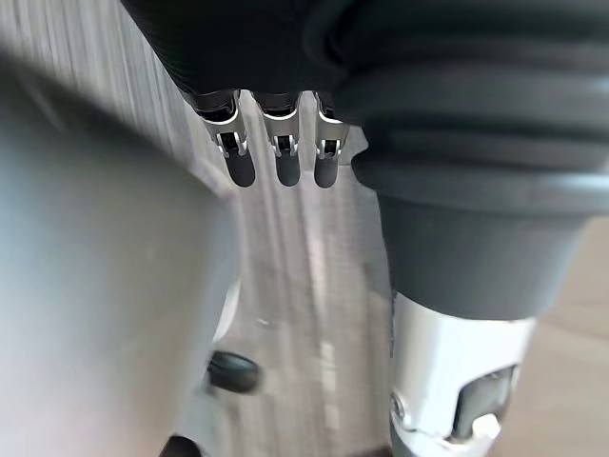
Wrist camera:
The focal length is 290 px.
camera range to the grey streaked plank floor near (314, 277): 60.2 cm
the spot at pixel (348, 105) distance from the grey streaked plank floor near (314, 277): 55.1 cm
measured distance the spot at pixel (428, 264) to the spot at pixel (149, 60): 63.6 cm
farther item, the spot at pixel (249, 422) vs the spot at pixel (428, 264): the spot at pixel (249, 422)
